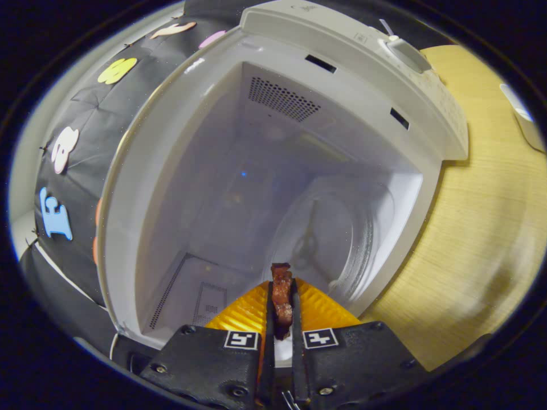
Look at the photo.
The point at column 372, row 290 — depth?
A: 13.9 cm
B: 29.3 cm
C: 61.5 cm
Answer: A
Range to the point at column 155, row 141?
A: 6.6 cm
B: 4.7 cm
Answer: A
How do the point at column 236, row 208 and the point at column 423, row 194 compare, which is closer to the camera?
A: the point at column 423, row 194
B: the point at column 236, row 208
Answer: A
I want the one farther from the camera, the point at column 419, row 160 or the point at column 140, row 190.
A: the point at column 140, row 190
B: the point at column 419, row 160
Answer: B
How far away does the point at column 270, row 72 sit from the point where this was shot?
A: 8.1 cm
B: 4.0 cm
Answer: A
